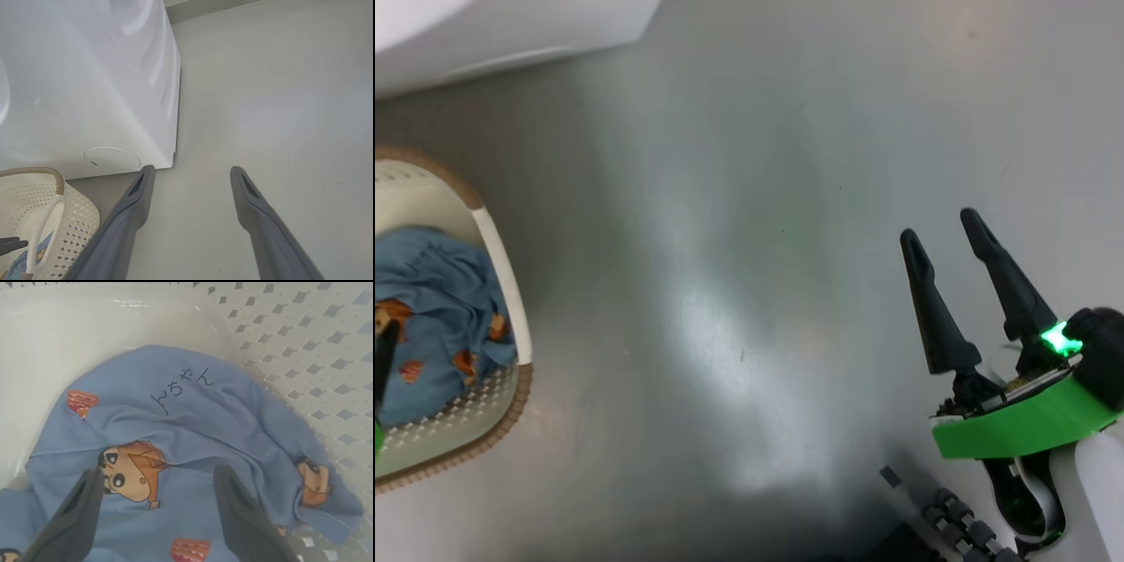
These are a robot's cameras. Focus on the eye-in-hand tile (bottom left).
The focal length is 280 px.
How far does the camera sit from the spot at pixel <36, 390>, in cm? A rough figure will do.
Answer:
approx. 16 centimetres
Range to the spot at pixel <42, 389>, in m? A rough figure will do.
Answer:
approx. 0.16 metres
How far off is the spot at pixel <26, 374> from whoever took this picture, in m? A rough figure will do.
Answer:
approx. 0.16 metres
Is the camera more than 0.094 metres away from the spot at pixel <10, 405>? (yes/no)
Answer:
yes
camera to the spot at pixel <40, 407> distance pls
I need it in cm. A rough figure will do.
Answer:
approx. 17 centimetres
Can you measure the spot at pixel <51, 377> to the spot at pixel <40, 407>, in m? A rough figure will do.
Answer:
approx. 0.02 metres
